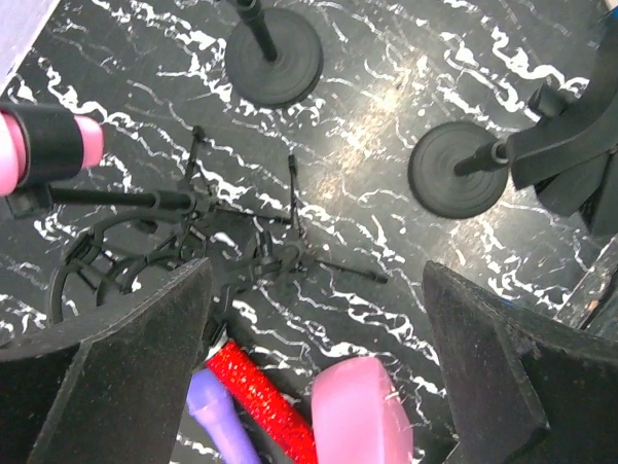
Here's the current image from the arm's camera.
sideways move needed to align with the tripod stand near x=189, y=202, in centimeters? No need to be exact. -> 12 left
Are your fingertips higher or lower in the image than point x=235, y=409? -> higher
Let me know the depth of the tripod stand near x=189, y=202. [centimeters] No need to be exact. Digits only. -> 38
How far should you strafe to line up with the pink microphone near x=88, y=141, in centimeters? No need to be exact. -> 9 left
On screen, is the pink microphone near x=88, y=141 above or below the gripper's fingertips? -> above
